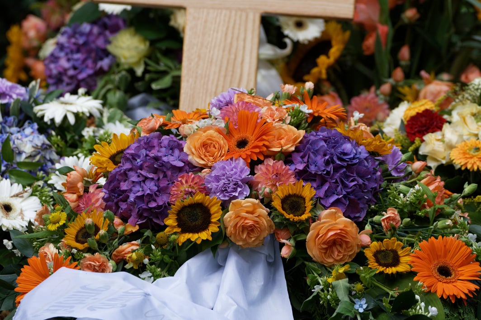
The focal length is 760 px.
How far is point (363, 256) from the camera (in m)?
1.069
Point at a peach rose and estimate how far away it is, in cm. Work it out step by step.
Pixel: (332, 238)
Edges: (329, 266), (337, 207)
Apparent span = √((337 - 329)² + (266 - 207)²) = 60 px
Physical span ≈ 8.0 cm
Depth = focal length × physical span / apparent span = 760 × 8.0 / 60 = 101.3 cm
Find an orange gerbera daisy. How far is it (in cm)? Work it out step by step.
Pixel: (320, 110)
Edges: (286, 99), (345, 119)
Apparent span = √((345 - 286)² + (119 - 99)²) = 62 px
Physical span ≈ 9.6 cm
Depth = focal length × physical span / apparent span = 760 × 9.6 / 62 = 117.7 cm
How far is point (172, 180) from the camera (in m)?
1.078
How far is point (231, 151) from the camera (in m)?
1.087
